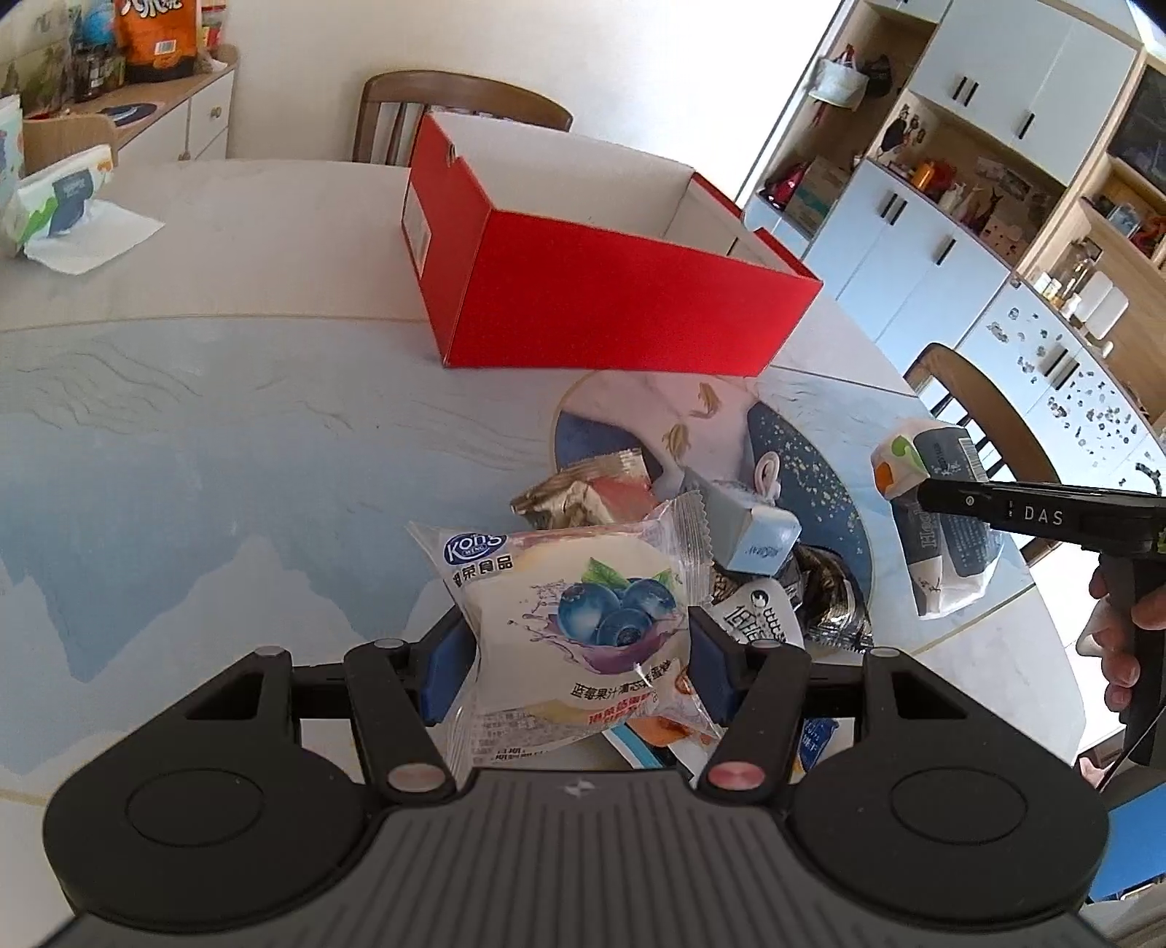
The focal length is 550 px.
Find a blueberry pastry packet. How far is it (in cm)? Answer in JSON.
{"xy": [576, 617], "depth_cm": 13.0}
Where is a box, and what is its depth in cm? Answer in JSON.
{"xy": [556, 248], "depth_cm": 27.7}
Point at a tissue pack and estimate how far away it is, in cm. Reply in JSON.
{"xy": [755, 534], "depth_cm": 23.6}
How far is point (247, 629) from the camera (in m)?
0.186
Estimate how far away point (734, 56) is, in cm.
97.4
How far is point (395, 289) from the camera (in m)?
0.359
